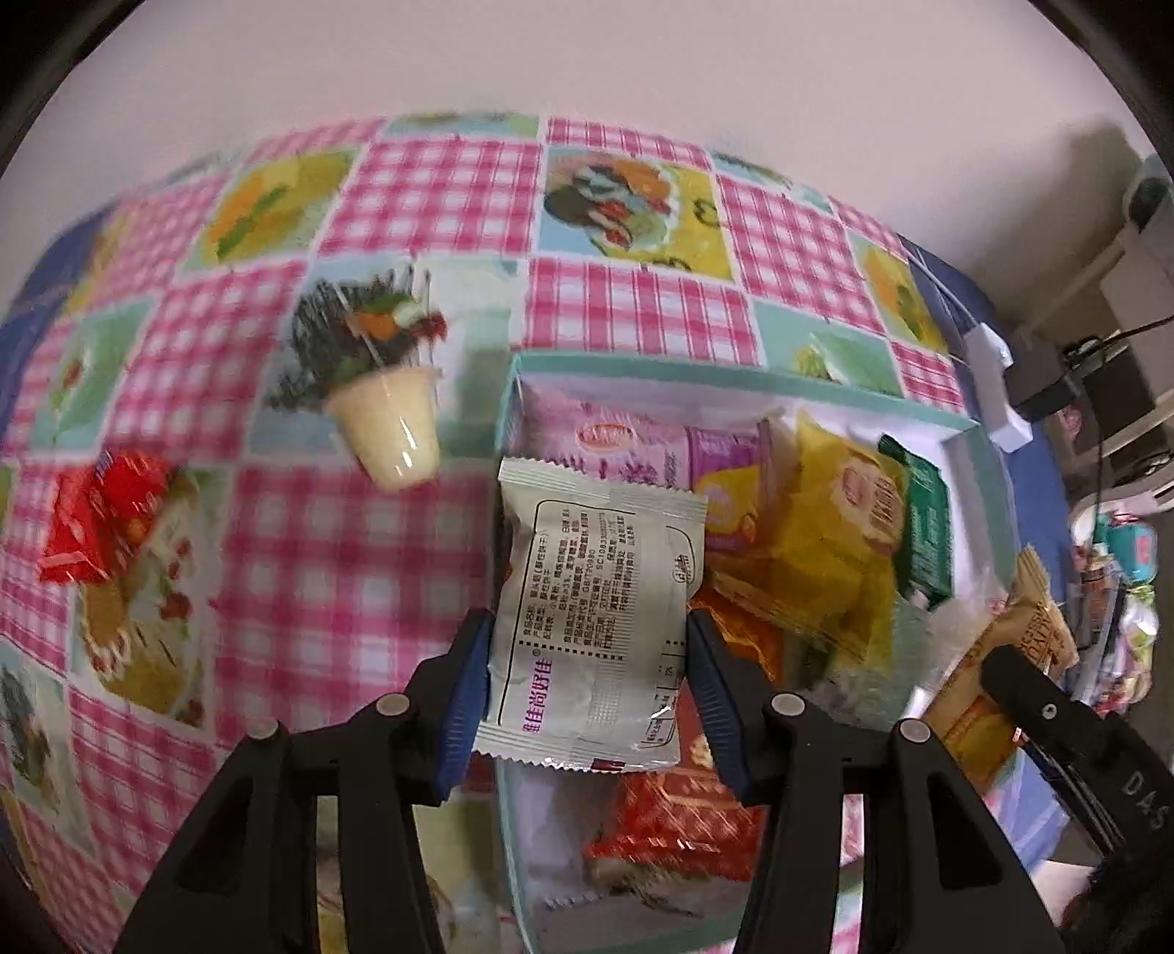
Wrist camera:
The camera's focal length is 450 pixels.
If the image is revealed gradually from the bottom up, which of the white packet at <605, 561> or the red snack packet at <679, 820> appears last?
the white packet

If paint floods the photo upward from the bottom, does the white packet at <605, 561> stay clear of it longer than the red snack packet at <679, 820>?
yes

